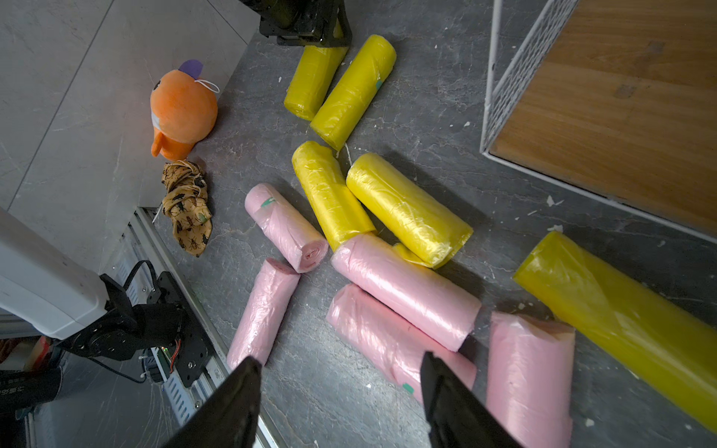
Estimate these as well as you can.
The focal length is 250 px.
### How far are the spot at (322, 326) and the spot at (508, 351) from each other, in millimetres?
196 millimetres or so.

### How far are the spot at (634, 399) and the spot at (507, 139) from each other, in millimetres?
214 millimetres or so.

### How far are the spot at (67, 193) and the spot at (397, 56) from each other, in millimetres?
651 millimetres or so.

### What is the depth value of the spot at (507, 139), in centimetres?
The spot at (507, 139) sits about 24.7 centimetres away.

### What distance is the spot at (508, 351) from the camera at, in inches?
The spot at (508, 351) sits about 7.6 inches away.

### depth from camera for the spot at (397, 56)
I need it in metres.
0.343 metres or so.

